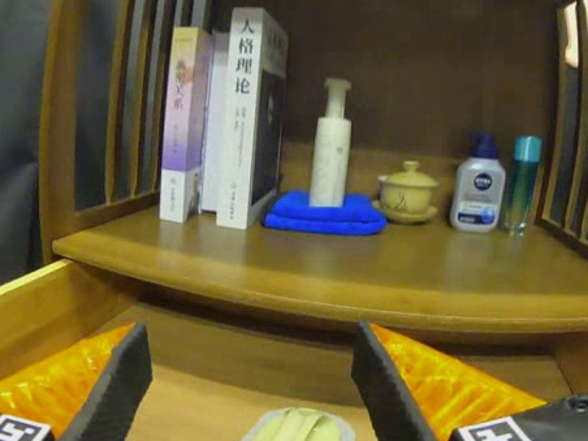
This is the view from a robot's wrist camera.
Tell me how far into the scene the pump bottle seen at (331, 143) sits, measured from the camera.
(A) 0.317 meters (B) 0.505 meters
B
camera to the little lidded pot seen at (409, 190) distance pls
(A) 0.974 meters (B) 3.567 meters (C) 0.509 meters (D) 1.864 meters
C
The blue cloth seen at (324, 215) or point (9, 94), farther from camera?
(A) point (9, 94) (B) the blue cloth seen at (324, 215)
A
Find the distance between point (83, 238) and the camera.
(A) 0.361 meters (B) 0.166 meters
A
